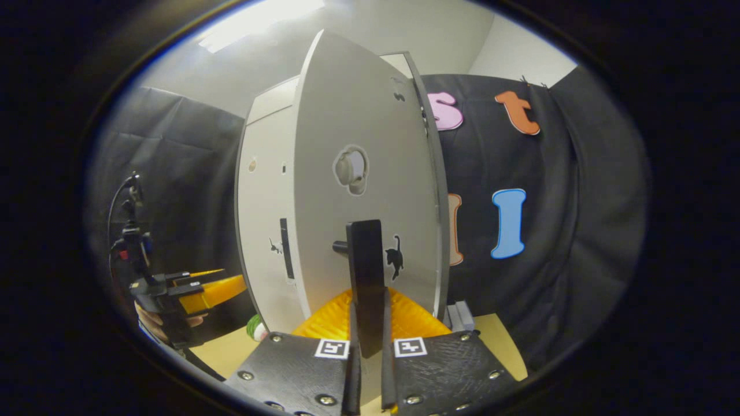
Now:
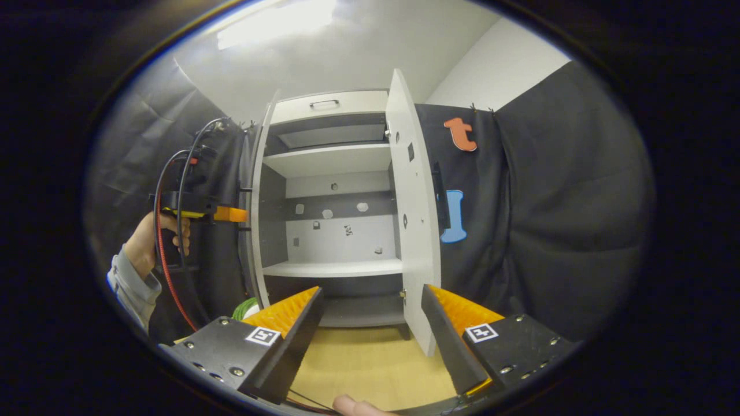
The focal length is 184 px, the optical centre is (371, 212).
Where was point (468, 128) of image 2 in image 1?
[526, 105]
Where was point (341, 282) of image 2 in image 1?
hidden
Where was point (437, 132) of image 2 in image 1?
[489, 107]
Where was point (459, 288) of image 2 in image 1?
[502, 309]
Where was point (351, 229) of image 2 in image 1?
hidden
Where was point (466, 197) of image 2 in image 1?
[530, 198]
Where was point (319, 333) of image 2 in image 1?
hidden
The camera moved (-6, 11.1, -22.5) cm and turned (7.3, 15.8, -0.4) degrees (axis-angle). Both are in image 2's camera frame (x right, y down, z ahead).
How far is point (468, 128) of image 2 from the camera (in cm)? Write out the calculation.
Match in image 1: (526, 105)
Lens distortion: too large to triangulate
Depth by eye ≈ 90.2 cm
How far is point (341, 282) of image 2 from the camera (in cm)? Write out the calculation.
Match in image 1: hidden, so can't triangulate
Depth by eye ≈ 82.9 cm
